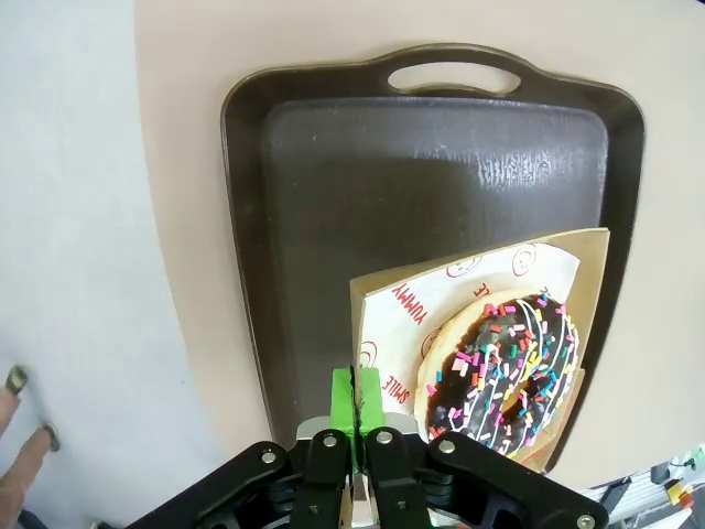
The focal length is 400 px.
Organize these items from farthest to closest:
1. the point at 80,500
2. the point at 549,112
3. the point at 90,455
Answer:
1. the point at 80,500
2. the point at 90,455
3. the point at 549,112

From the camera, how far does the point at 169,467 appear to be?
5.488 ft

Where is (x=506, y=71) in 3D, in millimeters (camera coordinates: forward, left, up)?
(207, -92, 119)

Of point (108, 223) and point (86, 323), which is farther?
point (86, 323)

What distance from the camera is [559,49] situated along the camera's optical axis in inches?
8.68

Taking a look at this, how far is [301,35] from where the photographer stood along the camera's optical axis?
0.734ft

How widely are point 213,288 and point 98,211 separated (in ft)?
3.708

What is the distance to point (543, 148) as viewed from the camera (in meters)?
0.248

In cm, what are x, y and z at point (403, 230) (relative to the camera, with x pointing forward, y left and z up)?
(27.4, -3.5, 2.7)

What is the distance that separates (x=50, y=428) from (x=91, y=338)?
859 millimetres

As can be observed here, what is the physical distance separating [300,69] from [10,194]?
1547 millimetres

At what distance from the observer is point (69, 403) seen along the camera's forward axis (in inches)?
59.36

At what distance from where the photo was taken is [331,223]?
27.2 cm

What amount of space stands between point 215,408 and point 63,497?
9.501 ft

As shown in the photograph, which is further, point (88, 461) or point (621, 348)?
point (88, 461)

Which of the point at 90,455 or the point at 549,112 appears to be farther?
the point at 90,455

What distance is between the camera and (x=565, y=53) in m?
0.221

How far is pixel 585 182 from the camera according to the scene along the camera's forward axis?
25.6cm

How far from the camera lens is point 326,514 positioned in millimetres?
76

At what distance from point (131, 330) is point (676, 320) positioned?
60.55 inches

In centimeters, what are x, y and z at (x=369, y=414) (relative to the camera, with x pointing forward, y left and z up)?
(11.6, -0.5, -4.4)

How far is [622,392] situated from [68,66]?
1546 mm

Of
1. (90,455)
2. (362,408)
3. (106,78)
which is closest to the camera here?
(362,408)
